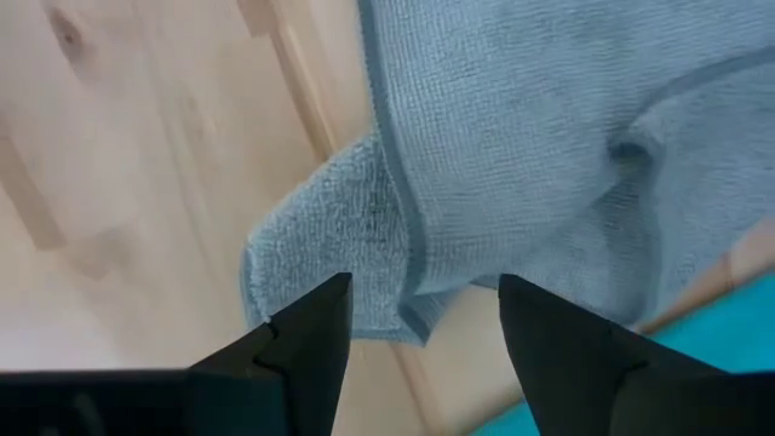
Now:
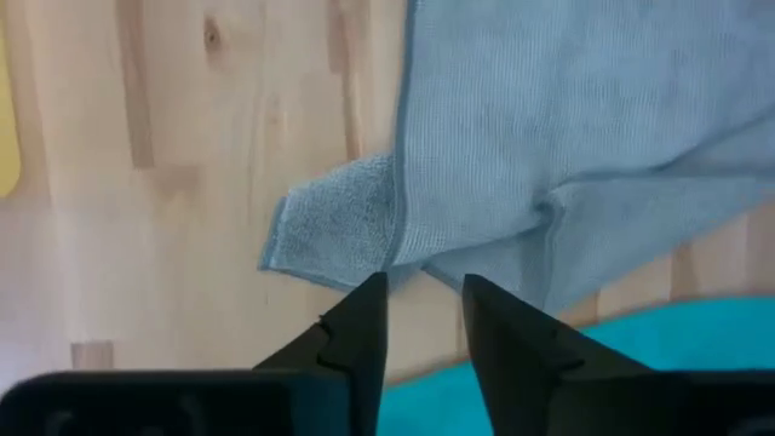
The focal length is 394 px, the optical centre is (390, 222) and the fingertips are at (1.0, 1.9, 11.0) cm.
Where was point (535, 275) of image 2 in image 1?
[635, 252]
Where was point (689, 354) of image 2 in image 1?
out of view
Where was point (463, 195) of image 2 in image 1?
[499, 167]
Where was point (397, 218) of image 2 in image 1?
[408, 225]
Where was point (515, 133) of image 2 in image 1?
[559, 44]
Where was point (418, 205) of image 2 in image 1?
[435, 199]
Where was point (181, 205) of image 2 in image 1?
[116, 281]
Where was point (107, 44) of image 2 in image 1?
out of view
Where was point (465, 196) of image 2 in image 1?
[503, 167]
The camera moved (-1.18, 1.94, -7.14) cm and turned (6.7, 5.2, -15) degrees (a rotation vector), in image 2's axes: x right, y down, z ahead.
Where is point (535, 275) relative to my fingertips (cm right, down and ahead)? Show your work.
Match in image 1: (635, 252)
Lens distortion: small
With the camera's turn undone = (635, 252) rotated by (-6.7, -5.2, 15) degrees = (572, 353)
Shift in y = 353 - 275 = 78 px
Pixels from centre = 353 - 222 = 131 px
Depth = (focal length * move down - pixels from centre * move ahead) / shift = (394 * 1.94 - 131 * (-7.14)) / 78 = (764.36 - (-935.34)) / 78 = 1699.7 / 78 = 21.8 cm
Right of the camera = (x - centre x) * depth / focal length = (535 - 390) * 21.8 / 394 = 8.0 cm
Down from the camera = (y - centre y) * depth / focal length = (275 - 222) * 21.8 / 394 = 2.9 cm
From the fingertips = (right, down, depth) - fingertips = (8.0, 2.9, 21.8) - (1.0, 1.9, 11.0) = (7.0, 1.0, 10.8) cm
Between the fingers? no
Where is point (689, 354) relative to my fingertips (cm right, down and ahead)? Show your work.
Match in image 1: out of view, so can't triangulate
Depth ~ 23.0 cm
Right of the camera ~ 17.7 cm
Down from the camera ~ 7.8 cm
From the fingertips = (right, down, depth) - fingertips = (17.7, 7.8, 23.0) - (1.0, 1.9, 11.0) = (16.7, 5.9, 12.0) cm
Between the fingers? no
